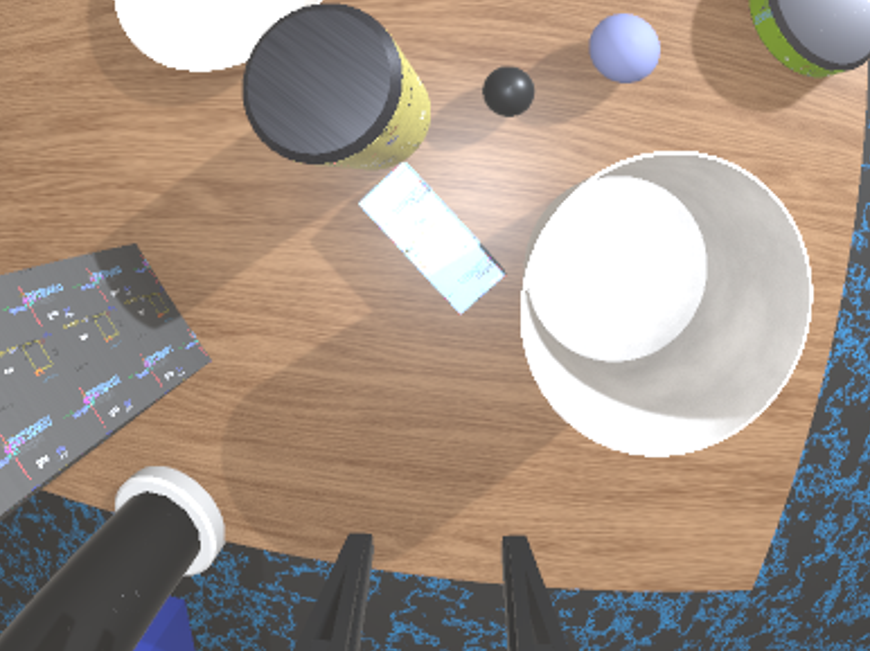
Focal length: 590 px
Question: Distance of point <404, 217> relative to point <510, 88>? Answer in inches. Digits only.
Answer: 3.6

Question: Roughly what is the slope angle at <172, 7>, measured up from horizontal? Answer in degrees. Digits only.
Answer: 0

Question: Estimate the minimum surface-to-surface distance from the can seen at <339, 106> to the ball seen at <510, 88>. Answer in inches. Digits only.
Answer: 1.2

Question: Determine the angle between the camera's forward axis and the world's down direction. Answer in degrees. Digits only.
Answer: 15

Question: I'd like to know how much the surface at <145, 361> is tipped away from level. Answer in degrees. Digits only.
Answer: 90

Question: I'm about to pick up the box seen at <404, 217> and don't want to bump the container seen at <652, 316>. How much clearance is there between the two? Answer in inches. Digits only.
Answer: 0.4

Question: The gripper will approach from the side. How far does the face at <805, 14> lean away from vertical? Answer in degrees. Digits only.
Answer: 90

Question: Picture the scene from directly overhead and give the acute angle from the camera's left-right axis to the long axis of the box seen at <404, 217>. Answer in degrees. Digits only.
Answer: 47

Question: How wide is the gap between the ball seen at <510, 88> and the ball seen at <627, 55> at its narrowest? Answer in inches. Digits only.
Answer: 1.4

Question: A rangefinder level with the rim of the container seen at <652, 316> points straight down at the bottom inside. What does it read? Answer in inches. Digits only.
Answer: 4.3

